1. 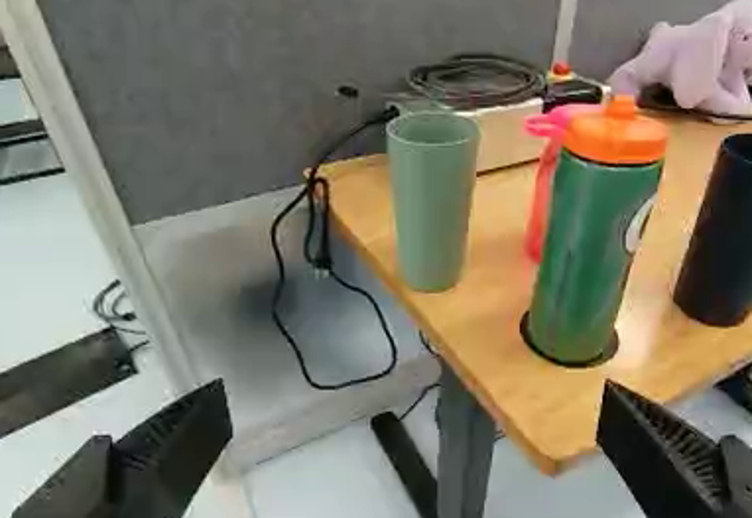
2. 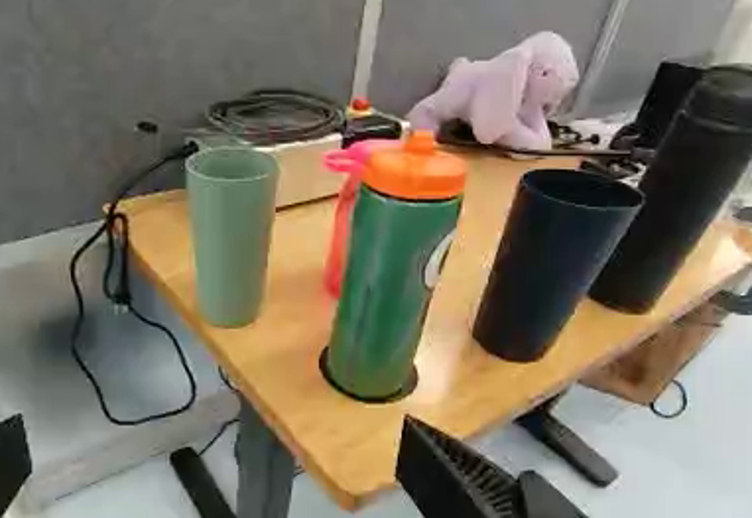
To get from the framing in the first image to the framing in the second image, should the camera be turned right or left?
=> right
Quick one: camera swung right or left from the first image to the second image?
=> right
